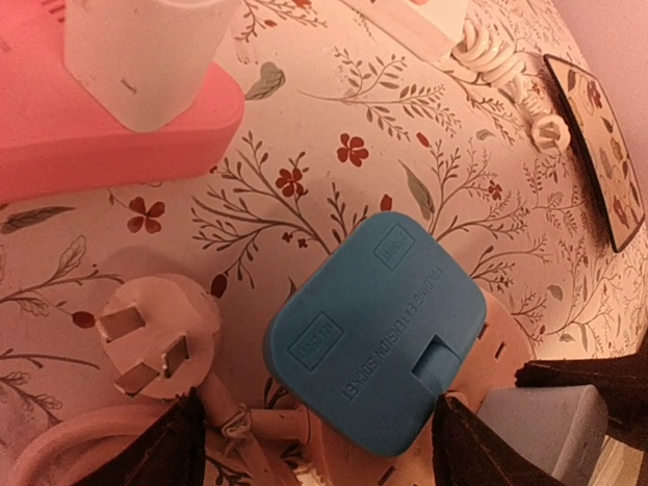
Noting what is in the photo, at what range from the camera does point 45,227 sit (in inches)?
3.74

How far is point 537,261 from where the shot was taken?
0.21 meters

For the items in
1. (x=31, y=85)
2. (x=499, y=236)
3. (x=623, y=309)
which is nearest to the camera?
(x=31, y=85)

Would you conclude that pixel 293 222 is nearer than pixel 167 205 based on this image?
No

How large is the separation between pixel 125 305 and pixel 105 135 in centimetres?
4.6

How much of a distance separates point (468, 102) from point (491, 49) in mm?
41

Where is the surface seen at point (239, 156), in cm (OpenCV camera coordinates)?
(-3.3, -3.3, 13.2)

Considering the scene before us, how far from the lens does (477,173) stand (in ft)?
0.64

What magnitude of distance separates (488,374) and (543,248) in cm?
14.5

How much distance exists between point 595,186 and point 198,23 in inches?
14.67

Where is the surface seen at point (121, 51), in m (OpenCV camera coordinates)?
(-0.043, -0.041, 0.059)

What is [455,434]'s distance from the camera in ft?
0.25

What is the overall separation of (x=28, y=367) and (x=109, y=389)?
3.0 centimetres

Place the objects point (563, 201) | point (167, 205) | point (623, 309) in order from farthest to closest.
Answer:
point (623, 309) → point (563, 201) → point (167, 205)

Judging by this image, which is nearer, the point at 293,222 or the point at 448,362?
the point at 448,362

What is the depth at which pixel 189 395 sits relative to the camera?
0.09 metres

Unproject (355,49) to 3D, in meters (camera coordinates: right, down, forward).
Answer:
(0.017, -0.104, 0.171)

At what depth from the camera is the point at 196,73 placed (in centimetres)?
7.6

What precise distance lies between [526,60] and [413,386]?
338 millimetres

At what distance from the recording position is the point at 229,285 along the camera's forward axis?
12.2 cm

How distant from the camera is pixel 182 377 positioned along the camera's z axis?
88 millimetres

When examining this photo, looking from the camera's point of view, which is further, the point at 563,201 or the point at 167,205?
the point at 563,201

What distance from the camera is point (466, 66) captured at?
0.21 meters
